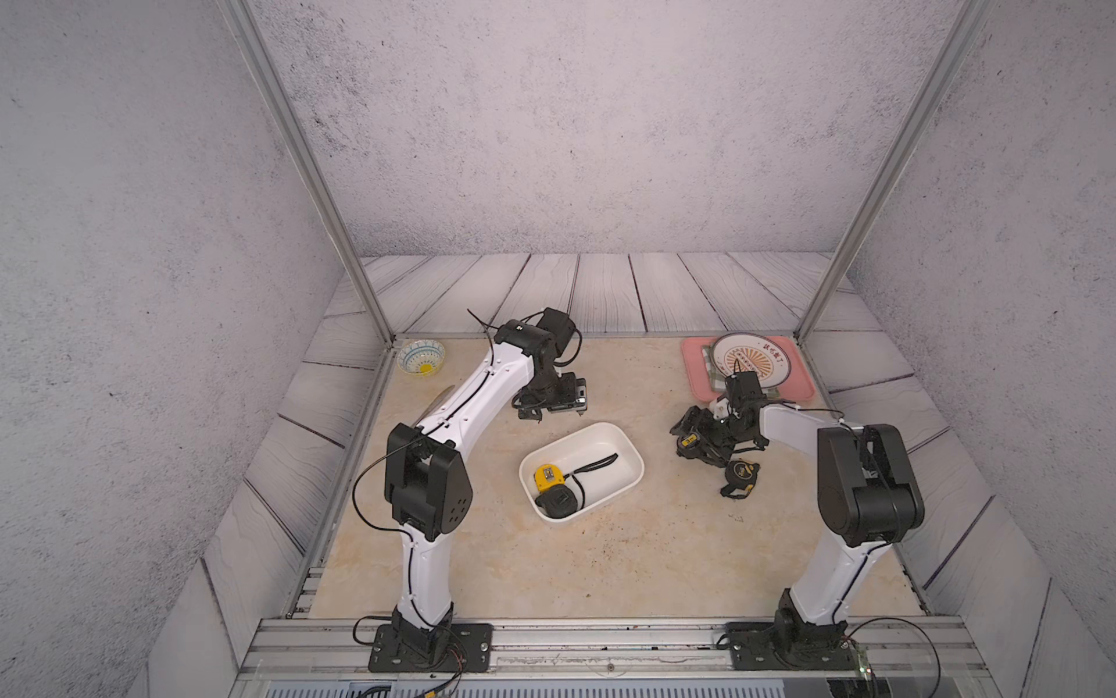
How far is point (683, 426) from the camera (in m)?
0.902
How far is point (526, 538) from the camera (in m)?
0.877
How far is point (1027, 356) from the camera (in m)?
0.653
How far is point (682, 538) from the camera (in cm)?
87.3
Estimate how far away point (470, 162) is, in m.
0.916
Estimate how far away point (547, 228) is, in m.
1.036
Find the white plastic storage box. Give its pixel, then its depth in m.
(601, 460), 0.978 m
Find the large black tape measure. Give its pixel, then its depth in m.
(561, 502), 0.877 m
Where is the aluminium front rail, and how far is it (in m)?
(951, 658), 0.730 m
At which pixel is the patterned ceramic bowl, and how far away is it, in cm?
(416, 357), 116.3 cm
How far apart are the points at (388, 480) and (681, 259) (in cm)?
85.6
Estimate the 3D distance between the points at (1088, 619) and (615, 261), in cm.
97.9
